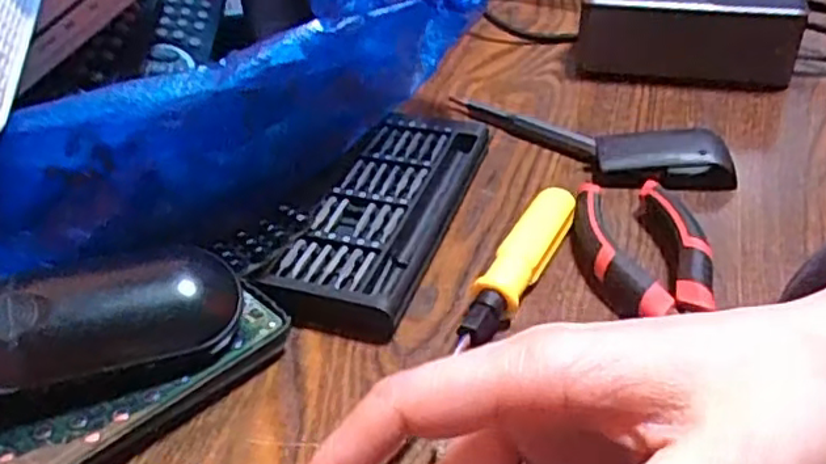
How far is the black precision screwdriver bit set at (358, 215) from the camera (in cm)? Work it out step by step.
Edges: (426, 117), (315, 329)
Real span parallel to the image plane ~ 11.5 cm
Span in pixels = sqrt((426 - 315)**2 + (329 - 117)**2) = 239 px
Focal length ~ 780 px
Depth = focal length * real span / span in pixels = 780 * 11.5 / 239 = 37.5 cm
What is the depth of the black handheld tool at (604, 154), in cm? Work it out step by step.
Edges: (472, 118), (728, 149)
Real span parallel to the image plane ~ 14.0 cm
Span in pixels = sqrt((728 - 472)**2 + (149 - 118)**2) = 258 px
Depth = focal length * real span / span in pixels = 780 * 14.0 / 258 = 42.3 cm
